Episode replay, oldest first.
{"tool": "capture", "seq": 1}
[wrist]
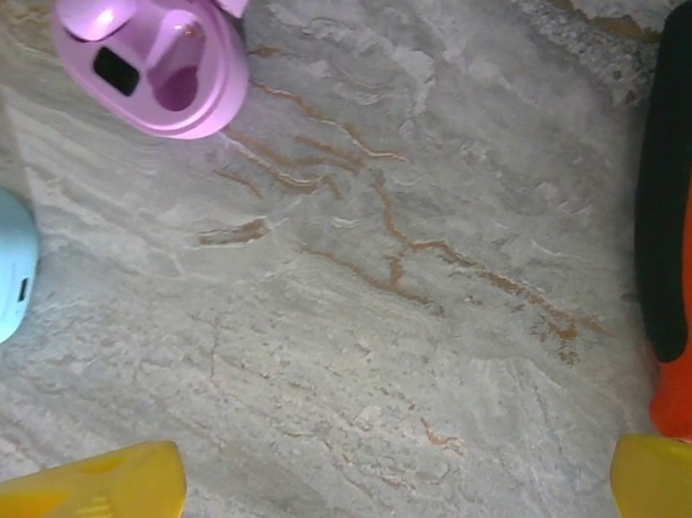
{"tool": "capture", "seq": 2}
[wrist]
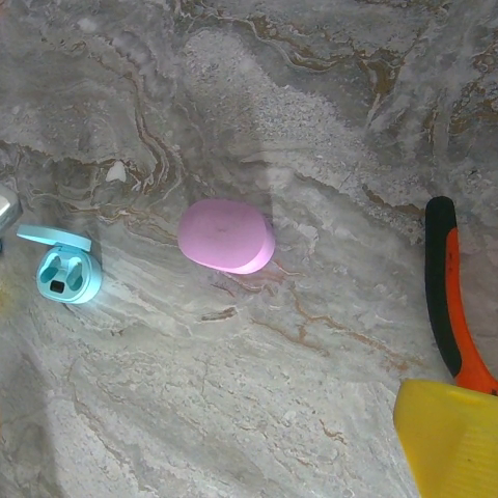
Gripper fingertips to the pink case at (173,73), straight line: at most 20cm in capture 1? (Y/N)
Y
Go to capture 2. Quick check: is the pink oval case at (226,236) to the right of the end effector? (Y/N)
Y
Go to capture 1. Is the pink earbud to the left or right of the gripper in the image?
Left
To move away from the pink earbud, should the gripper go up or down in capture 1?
Down
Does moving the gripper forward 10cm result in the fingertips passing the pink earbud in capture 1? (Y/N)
Y
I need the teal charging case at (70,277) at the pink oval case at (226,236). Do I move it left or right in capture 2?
Right
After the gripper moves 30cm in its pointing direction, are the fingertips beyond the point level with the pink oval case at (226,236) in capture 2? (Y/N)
Y
